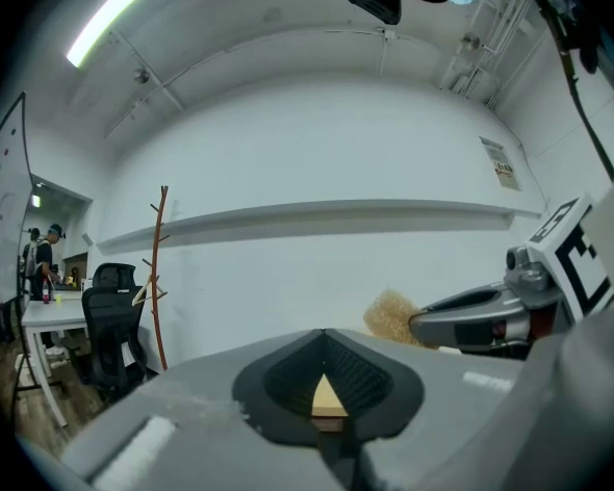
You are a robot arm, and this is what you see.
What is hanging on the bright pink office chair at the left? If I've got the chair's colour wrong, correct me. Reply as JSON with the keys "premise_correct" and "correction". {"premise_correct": false, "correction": "The office chair at the left is black, not pink."}
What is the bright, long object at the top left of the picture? A ceiling light
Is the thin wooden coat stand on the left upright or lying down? The wooden stand is upright.
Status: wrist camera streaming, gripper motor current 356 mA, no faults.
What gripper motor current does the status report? 356 mA
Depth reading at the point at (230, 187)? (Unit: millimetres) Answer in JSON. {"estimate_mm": 945}
